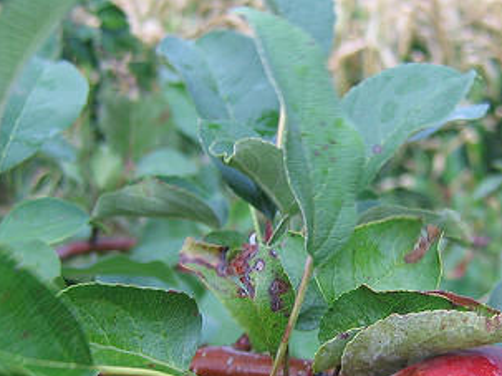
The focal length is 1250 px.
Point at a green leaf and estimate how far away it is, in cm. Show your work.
Location: (312, 134)
Opposite edges: (279, 19), (342, 247)
Span in the image = √((342 - 279)² + (247 - 19)²) = 237 px
Actual span ≈ 6.2 cm
Depth = focal length × actual span / span in the image = 1250 × 6.2 / 237 = 32.7 cm
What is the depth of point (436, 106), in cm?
42.0
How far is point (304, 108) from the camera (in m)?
0.32
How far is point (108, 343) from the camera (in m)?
0.35
